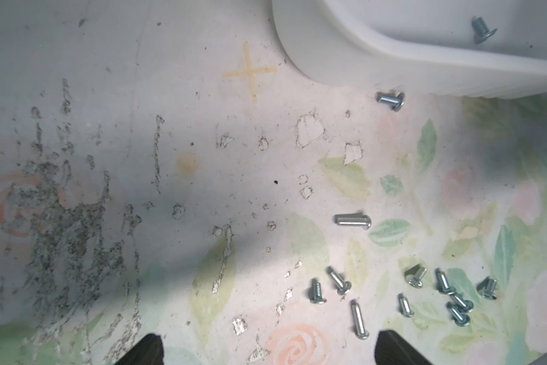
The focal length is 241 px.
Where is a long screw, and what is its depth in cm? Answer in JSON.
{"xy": [358, 319], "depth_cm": 17.6}
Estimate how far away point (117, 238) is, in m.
0.135
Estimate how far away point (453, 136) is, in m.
0.189
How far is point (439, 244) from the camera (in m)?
0.194
